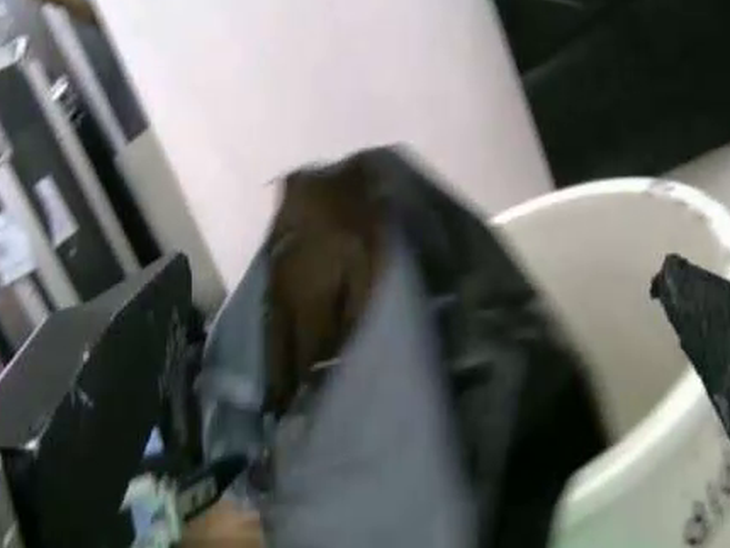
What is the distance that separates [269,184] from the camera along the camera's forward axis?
2.631 feet

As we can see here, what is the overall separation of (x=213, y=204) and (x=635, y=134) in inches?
25.19

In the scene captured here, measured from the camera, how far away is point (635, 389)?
15.16 inches

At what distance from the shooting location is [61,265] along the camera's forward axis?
1199 millimetres

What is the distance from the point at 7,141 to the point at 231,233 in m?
0.615

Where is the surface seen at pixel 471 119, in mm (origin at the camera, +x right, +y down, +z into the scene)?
(114, -125, 594)

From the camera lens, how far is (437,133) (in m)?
0.622

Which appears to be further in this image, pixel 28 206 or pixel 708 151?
pixel 28 206

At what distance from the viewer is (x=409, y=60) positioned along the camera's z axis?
60.4cm

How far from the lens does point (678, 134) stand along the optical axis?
0.467 metres

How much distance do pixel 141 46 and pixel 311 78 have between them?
32.1 cm

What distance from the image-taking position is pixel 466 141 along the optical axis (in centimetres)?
60.8

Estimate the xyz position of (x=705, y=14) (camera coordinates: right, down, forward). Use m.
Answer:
(0.263, -0.151, 0.421)

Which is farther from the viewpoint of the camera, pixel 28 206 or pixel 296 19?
pixel 28 206

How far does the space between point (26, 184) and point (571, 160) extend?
113.2 cm

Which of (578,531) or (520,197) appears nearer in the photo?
(578,531)

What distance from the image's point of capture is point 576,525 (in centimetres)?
21.1
